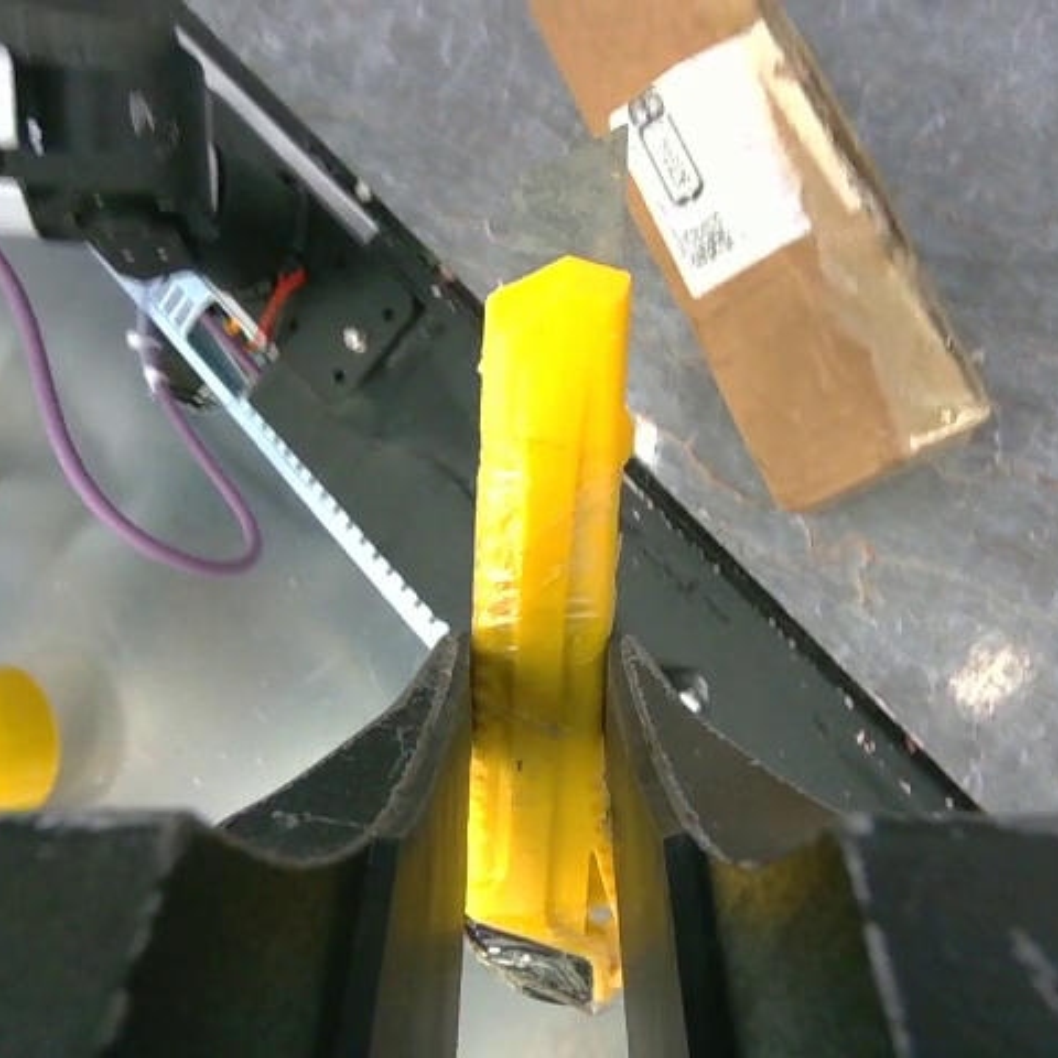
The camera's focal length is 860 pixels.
<question>Determine whether the white label at (713,170) is narrower than 2 cm.</question>
<answer>No.</answer>
